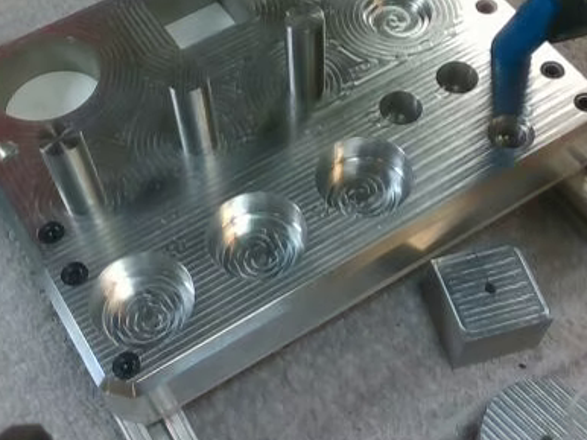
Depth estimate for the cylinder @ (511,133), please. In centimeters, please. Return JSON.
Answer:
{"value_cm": 39.4}
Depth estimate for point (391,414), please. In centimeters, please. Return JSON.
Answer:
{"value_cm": 39.1}
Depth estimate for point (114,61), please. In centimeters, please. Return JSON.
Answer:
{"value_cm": 42.1}
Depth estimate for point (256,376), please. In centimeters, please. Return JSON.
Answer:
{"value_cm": 40.1}
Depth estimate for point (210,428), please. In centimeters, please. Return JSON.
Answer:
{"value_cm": 39.0}
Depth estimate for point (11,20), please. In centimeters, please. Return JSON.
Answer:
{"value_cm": 51.4}
